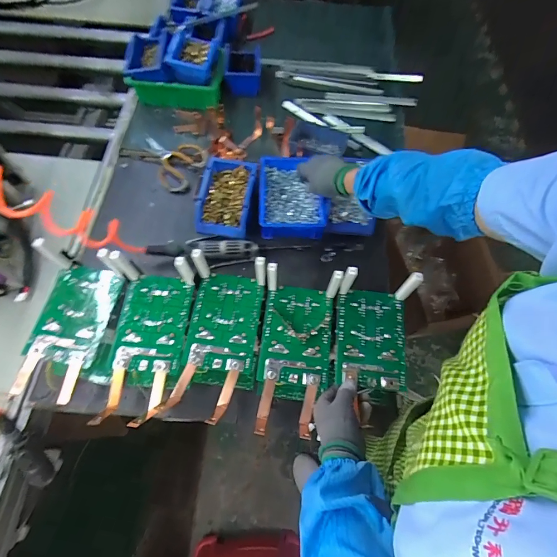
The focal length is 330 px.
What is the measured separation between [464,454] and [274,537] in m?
1.095

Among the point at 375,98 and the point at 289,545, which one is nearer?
the point at 375,98

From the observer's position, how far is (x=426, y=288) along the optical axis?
1311 mm

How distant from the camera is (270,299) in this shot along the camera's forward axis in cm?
57.5

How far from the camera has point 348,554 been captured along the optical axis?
1.051 feet

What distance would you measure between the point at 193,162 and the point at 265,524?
46.63 inches

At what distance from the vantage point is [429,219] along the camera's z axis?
45.2 centimetres

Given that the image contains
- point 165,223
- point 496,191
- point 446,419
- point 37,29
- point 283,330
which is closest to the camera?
point 446,419

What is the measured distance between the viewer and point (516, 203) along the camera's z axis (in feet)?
1.112

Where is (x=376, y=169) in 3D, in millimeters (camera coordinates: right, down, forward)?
(154, -172, 520)

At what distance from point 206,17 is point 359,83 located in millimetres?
490

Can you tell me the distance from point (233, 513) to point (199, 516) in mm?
112

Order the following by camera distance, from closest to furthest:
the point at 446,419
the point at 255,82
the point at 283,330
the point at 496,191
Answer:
the point at 446,419 < the point at 496,191 < the point at 283,330 < the point at 255,82

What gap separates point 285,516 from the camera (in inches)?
45.56

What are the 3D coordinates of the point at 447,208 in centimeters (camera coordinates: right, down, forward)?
(21.1, -8.8, 41.5)

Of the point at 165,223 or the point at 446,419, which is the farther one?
the point at 165,223

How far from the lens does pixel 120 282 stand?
22.55 inches

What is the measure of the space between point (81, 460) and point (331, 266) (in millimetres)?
1017

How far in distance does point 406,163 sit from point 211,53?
643 mm

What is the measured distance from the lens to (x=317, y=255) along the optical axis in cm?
76.2

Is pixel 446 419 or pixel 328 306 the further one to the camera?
pixel 328 306

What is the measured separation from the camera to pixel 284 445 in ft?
4.080

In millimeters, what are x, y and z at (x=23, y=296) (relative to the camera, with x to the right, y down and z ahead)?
(-543, 37, 705)
